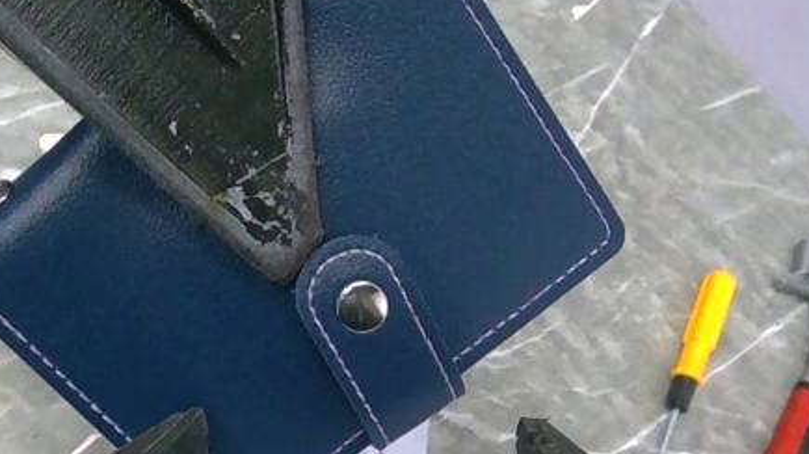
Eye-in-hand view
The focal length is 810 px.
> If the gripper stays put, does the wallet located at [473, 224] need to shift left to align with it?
yep
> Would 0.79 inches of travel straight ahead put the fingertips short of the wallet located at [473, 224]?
yep
